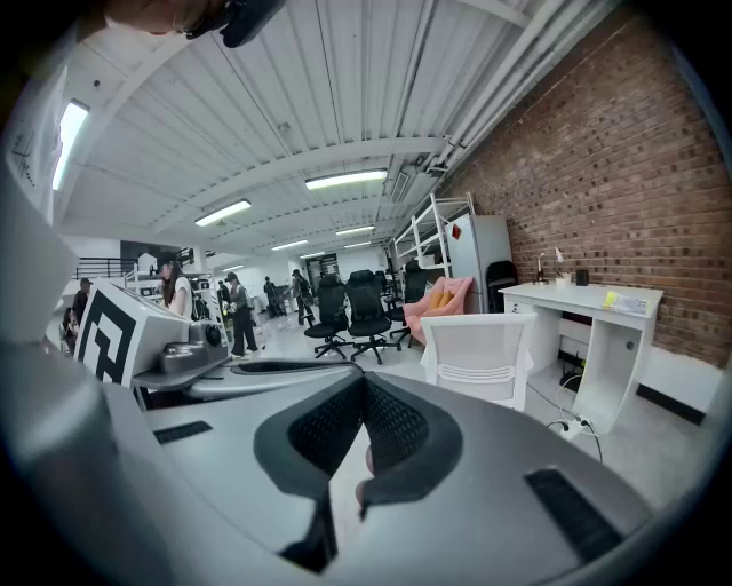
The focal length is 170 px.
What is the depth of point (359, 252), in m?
5.037
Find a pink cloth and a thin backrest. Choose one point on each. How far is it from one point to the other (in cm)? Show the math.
Pink cloth: at (418, 310), depth ≈ 211.5 cm
Thin backrest: at (478, 357), depth ≈ 65.5 cm
Offset across the image ≈ 15.4 cm
Depth offset = 211.5 − 65.5 = 146.0 cm
Total distance = √(offset across the image² + depth offset²) = √(15.4² + 146.0²) = 146.8 cm
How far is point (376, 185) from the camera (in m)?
3.439
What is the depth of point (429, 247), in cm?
333.7
